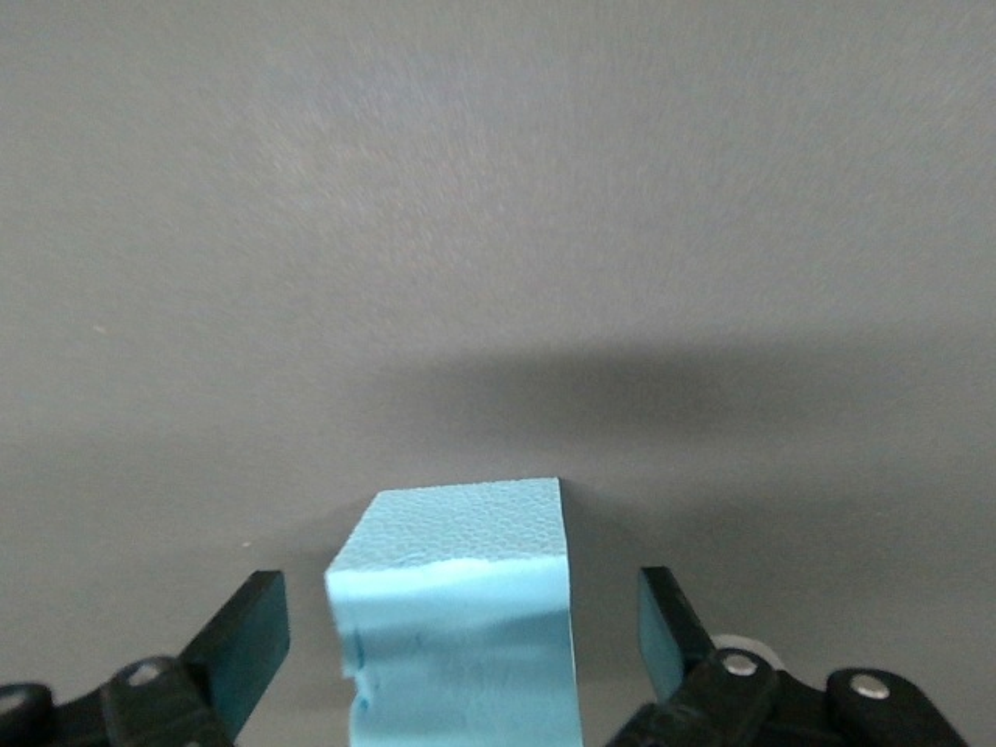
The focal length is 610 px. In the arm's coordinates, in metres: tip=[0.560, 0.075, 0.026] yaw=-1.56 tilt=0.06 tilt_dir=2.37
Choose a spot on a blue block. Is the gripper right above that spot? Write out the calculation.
Blue block: at (458, 624)
Where the gripper would land: (465, 608)
Offset right in the picture ≈ 0.002 m
Offset up in the picture ≈ 0.013 m (measured in the arm's xy plane; from this camera angle, the point appears below the landing spot)
Picture right, in the arm's axes = (cos(yaw), sin(yaw)) = (cos(-1.56), sin(-1.56)) = (0.011, -1.000)
Picture up, in the arm's axes = (-sin(yaw), cos(yaw)) = (1.000, 0.011)
Move = offset right × picture right + offset up × picture up = 0.002 × (0.011, -1.000) + 0.013 × (1.000, 0.011) = (0.013, -0.002) m
Goal = tip + move = (0.560, 0.075) + (0.013, -0.002) = (0.573, 0.073) m
Length of the move = √(0.013² + (-0.002)²) = 0.013 m
Lined up (within 0.02 m)? 0.013 < 0.02, so yes
